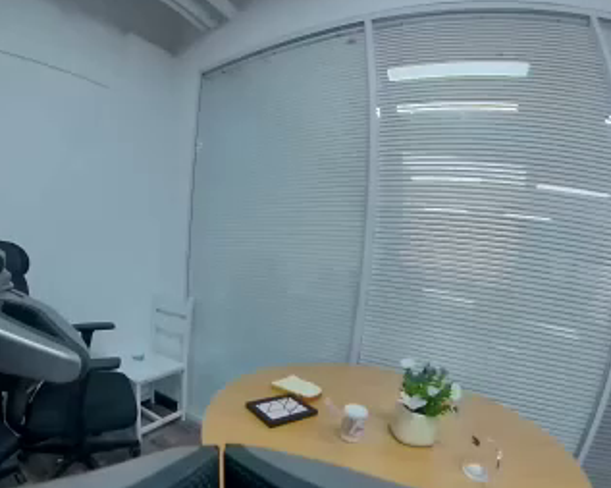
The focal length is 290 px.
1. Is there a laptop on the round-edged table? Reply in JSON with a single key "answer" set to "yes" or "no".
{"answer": "no"}
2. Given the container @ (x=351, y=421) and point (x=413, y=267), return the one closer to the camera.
container @ (x=351, y=421)
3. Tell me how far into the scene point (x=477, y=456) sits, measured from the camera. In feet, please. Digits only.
1.8
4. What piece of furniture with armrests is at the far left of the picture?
a black office chair
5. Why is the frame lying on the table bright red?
The frame lying on the table is not red; it is black or very dark.
